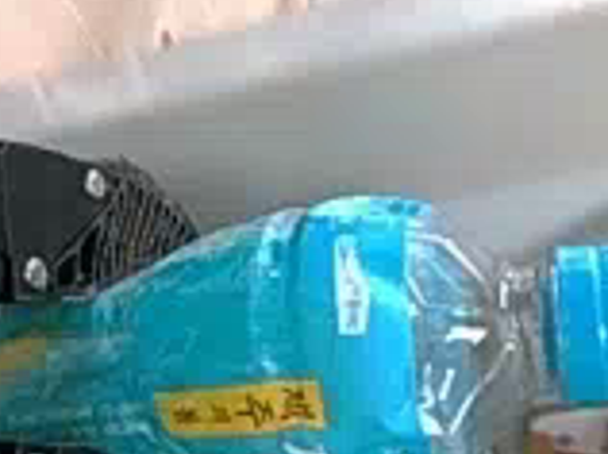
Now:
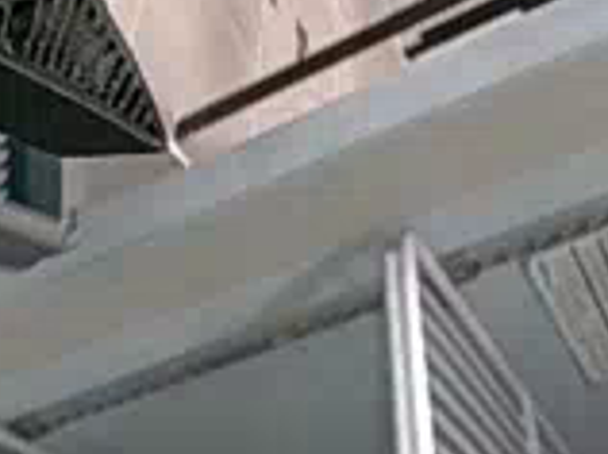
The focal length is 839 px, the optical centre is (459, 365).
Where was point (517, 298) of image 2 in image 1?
hidden
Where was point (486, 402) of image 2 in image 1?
out of view
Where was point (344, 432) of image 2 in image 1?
out of view
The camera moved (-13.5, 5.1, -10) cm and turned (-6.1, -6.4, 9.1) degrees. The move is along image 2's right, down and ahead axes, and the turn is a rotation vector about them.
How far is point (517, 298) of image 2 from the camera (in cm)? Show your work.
Match in image 1: hidden, so can't triangulate
Depth by eye ≈ 44.9 cm
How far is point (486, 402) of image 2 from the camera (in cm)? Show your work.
Match in image 1: out of view, so can't triangulate
Depth by eye ≈ 43.6 cm
